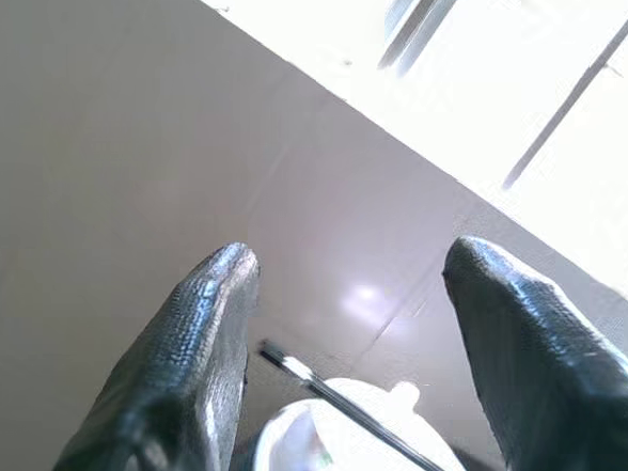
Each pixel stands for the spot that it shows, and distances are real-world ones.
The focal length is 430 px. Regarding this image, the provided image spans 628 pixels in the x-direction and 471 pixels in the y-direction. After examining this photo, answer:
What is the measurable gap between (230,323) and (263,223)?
412mm

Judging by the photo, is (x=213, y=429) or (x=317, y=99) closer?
(x=213, y=429)

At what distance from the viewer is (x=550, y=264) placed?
0.51 meters

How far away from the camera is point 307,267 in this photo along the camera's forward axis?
1.624ft

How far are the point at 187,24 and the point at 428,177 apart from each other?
0.30 metres

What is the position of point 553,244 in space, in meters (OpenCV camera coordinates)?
(0.305, 0.011, 0.546)

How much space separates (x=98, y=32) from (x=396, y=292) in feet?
1.41

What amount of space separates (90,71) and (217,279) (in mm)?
478

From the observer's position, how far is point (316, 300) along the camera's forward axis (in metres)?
0.50

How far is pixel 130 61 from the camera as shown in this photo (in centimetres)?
45.5

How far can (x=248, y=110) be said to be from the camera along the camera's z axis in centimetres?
46.0

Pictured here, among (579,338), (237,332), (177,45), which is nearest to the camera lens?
(579,338)

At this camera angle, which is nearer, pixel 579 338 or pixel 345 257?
pixel 579 338

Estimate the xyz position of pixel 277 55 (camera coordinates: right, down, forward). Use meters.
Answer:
(-0.039, -0.190, 0.449)

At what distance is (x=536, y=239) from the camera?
499 mm

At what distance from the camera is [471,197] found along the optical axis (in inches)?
18.67

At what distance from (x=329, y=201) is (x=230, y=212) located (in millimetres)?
112

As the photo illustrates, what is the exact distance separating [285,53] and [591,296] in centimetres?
46.0

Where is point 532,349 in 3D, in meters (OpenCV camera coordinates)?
(0.033, 0.017, 0.065)

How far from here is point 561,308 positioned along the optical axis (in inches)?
2.70

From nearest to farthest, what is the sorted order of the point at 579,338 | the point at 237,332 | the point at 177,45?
the point at 579,338 → the point at 237,332 → the point at 177,45

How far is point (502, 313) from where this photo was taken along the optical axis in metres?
0.07
